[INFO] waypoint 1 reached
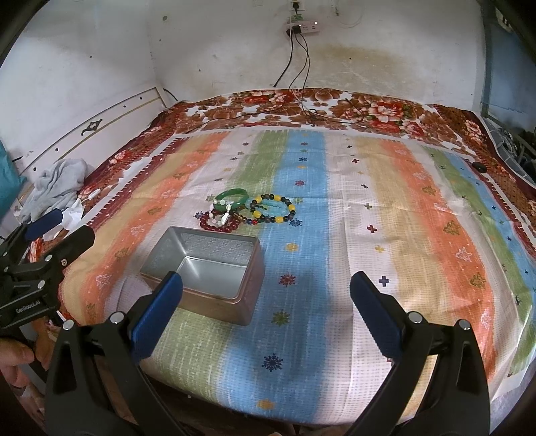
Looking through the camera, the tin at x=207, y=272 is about 0.296 m away.
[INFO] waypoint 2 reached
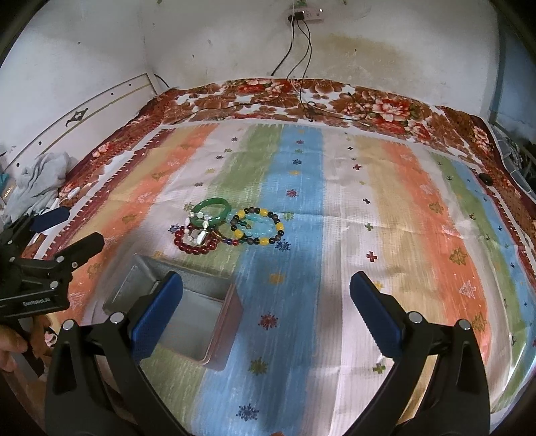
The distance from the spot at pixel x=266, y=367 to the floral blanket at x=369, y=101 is 0.962 m.
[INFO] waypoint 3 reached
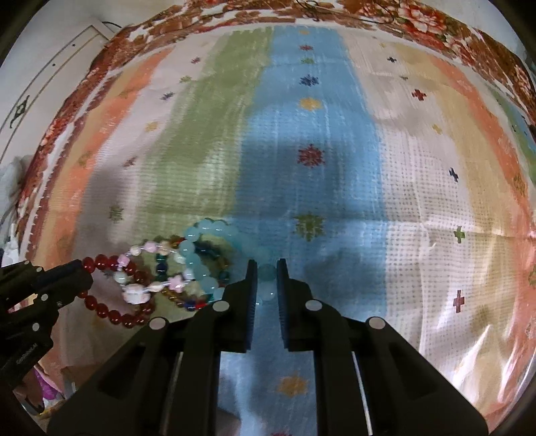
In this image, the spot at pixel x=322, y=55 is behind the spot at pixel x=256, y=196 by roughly 0.065 m.
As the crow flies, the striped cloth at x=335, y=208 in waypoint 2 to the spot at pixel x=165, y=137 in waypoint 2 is 0.628 m.
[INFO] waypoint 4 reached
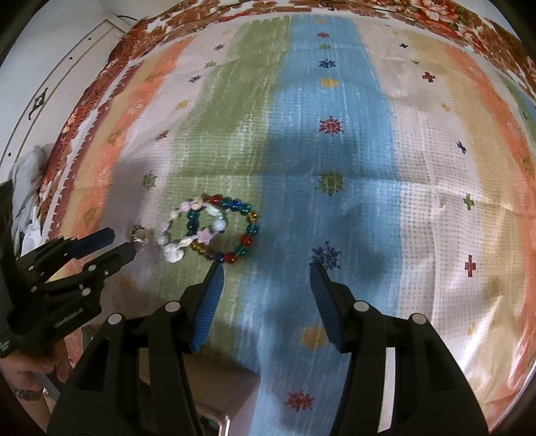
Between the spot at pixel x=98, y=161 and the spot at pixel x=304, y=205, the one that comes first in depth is the spot at pixel x=304, y=205.
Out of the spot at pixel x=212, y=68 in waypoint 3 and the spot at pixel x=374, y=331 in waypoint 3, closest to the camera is the spot at pixel x=374, y=331 in waypoint 3.
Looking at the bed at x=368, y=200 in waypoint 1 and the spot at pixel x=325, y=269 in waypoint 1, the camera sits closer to the spot at pixel x=325, y=269 in waypoint 1.
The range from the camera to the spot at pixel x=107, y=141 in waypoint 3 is 0.221 m.
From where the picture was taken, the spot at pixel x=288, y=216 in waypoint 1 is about 0.372 m away.
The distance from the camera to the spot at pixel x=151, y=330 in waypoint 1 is 0.067 m.
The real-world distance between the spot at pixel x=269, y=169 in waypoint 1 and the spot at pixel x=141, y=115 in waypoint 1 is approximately 1.030 m.
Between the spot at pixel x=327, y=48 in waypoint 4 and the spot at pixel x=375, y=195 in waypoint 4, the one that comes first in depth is the spot at pixel x=375, y=195 in waypoint 4.
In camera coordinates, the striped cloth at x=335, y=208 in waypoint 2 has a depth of 0.354 m.
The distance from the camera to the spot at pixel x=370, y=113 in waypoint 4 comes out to 0.162 m.
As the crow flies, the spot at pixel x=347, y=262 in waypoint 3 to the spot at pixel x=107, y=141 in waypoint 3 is 0.339 m.
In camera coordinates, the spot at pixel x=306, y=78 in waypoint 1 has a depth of 0.919 m.
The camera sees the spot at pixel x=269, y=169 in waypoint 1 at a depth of 0.495 m.
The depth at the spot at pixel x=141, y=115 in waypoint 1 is 0.962 m.
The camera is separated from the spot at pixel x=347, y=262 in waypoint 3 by 0.132 m.
